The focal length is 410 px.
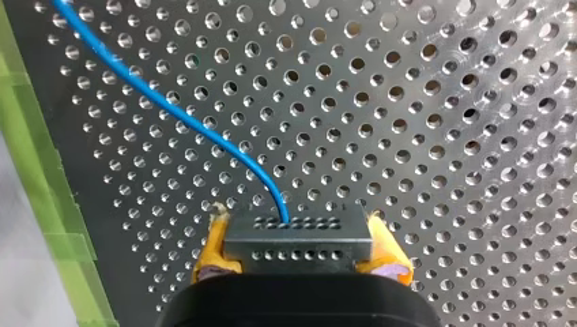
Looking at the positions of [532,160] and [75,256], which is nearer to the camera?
[532,160]

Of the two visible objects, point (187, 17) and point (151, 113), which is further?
point (151, 113)

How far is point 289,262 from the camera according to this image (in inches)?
4.41

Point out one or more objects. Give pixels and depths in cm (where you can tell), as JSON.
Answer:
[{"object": "blue cable", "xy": [204, 134]}, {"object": "black connector block", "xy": [297, 230], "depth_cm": 11.3}]

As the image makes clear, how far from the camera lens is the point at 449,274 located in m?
0.286

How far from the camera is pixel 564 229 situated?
0.258m

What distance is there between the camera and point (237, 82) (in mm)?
257

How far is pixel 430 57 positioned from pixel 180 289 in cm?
25.4

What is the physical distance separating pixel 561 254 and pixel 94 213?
0.332m

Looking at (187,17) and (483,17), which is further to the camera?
(187,17)

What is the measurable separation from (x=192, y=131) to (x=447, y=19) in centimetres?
16.9

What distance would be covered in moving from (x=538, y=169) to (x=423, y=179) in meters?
0.065

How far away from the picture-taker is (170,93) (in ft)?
0.882

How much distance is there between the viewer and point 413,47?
0.231 meters

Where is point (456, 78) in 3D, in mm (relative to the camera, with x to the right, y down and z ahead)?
(94, -55, 233)

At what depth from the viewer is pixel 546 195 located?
0.827 feet

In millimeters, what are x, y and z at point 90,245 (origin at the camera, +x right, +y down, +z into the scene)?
(-162, 58, 334)

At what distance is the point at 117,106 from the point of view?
0.280 metres
